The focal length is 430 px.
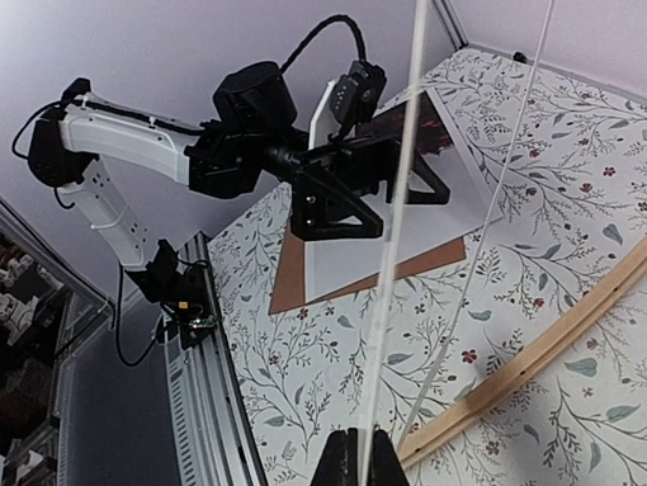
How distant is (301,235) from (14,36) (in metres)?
0.71

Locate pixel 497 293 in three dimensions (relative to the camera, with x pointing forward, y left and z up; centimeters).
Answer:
(45.2, -19.3, -5.8)

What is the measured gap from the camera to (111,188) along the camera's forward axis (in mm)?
583

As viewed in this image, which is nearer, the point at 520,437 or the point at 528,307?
the point at 520,437

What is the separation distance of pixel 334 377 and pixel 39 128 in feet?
1.54

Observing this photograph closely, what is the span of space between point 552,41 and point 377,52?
0.38 metres

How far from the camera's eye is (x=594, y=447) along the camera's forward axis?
295mm

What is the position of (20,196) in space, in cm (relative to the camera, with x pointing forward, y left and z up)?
(75.4, 63.6, 9.1)

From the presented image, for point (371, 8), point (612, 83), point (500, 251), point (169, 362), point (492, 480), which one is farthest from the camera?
point (371, 8)

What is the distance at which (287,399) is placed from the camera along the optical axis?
525 millimetres

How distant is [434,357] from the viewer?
1.473 ft

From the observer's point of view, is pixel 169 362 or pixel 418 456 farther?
pixel 169 362

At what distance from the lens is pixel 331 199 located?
33.4 centimetres

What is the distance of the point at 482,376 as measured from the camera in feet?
1.32

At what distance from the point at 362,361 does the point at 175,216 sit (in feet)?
1.92

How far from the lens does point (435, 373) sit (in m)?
0.43

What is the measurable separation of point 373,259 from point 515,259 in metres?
0.20

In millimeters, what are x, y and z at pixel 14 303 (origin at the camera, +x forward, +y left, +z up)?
(1234, 1074, -219)

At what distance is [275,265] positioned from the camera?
71.2 centimetres

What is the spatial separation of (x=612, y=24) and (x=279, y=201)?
2.153 ft

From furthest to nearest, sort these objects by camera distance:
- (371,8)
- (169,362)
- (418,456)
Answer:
(371,8), (169,362), (418,456)

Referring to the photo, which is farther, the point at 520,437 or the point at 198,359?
the point at 198,359

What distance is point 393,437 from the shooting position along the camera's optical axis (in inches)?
16.39
